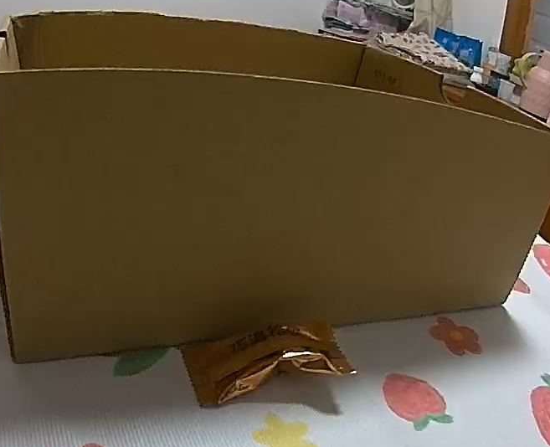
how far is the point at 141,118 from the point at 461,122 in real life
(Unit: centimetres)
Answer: 14.0
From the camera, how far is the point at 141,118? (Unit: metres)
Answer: 0.159
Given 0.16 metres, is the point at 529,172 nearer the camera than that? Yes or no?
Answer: no
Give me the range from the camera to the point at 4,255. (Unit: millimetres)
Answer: 162
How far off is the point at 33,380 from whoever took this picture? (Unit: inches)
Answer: 7.1
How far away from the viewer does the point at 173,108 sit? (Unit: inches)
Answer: 6.4
